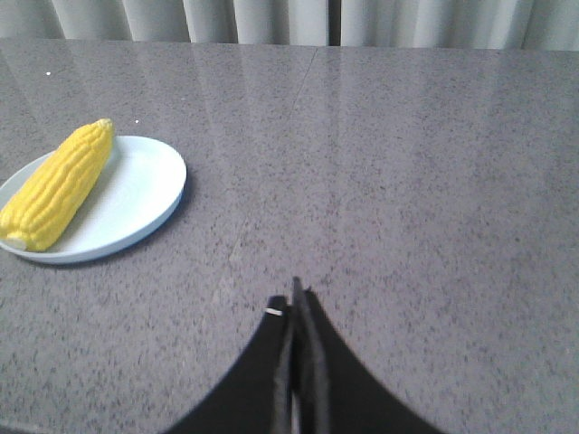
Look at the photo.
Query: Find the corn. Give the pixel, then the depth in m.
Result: (57,185), 0.400 m
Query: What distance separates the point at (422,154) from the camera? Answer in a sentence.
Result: Along the camera's viewing axis, the point at (422,154) is 0.479 m out.
